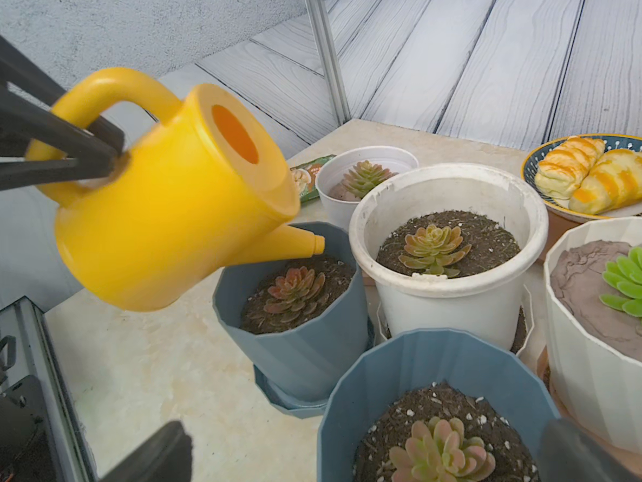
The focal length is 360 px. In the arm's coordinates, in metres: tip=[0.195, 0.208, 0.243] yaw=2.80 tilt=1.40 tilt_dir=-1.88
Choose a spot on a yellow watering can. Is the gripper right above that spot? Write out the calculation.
Yellow watering can: pixel (171, 210)
Spot straight below the gripper: below the image
Gap right in the image ≈ -0.111 m
Gap up in the image ≈ 0.115 m
Image right, in the arm's axes = (cos(yaw), sin(yaw)) = (cos(2.80), sin(2.80)) = (-0.942, 0.335)
Image up, in the arm's axes = (-sin(yaw), cos(yaw)) = (-0.335, -0.942)
Move = gap right × image right + gap up × image up = -0.111 × (-0.942, 0.335) + 0.115 × (-0.335, -0.942) = (0.066, -0.146) m
New position = tip + move = (0.195, 0.208) + (0.066, -0.146) = (0.261, 0.062) m
Length of the move = √(0.066² + (-0.146)²) = 0.160 m
Lined up (within 0.02 m)? 0.160 ≥ 0.02, so no
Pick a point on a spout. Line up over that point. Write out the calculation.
Spout: pixel (300, 246)
Spot straight below the gripper: below the image
Gap right in the image ≈ -0.074 m
Gap up in the image ≈ 0.176 m
Image right, in the arm's axes = (cos(yaw), sin(yaw)) = (cos(2.80), sin(2.80)) = (-0.942, 0.335)
Image up, in the arm's axes = (-sin(yaw), cos(yaw)) = (-0.335, -0.942)
Move = gap right × image right + gap up × image up = -0.074 × (-0.942, 0.335) + 0.176 × (-0.335, -0.942) = (0.011, -0.191) m
New position = tip + move = (0.195, 0.208) + (0.011, -0.191) = (0.206, 0.017) m
Length of the move = √(0.011² + (-0.191)²) = 0.191 m
Lined up to begin with (within 0.02 m)? 0.191 ≥ 0.02, so no
